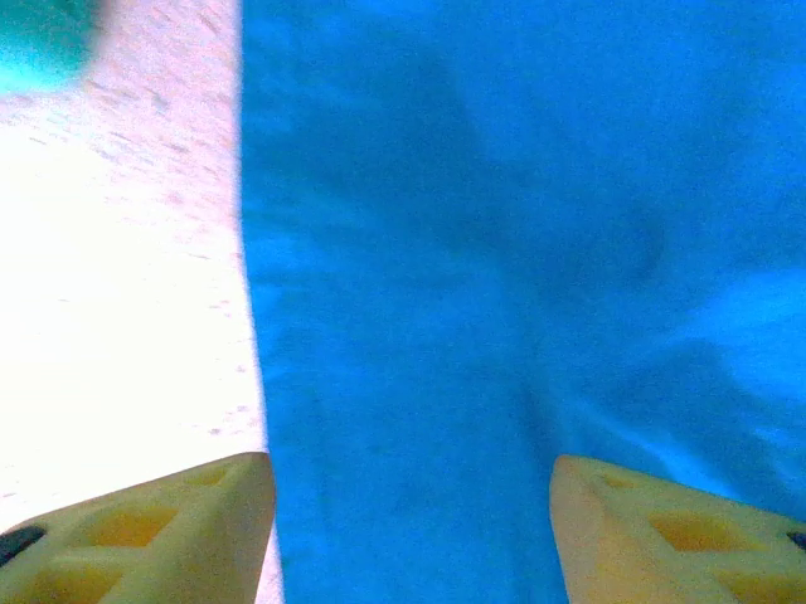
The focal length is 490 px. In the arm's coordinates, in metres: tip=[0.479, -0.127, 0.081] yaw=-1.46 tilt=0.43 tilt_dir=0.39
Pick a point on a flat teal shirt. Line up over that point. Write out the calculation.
Flat teal shirt: at (505, 252)
Going straight down, the gripper lands at: (436, 395)
Error right in the picture ~ 0.021 m
Error up in the picture ~ 0.046 m
Picture right, in the arm's axes = (cos(yaw), sin(yaw)) = (cos(-1.46), sin(-1.46)) = (0.111, -0.994)
Picture up, in the arm's axes = (-sin(yaw), cos(yaw)) = (0.994, 0.111)
Move = error right * picture right + error up * picture up = 0.021 * (0.111, -0.994) + 0.046 * (0.994, 0.111) = (0.048, -0.016) m
Goal = tip + move = (0.479, -0.127) + (0.048, -0.016) = (0.527, -0.143) m
Distance to move = sqrt(0.048**2 + (-0.016)**2) = 0.051 m
Lined up already (within 0.02 m)? 0.051 >= 0.02, so no
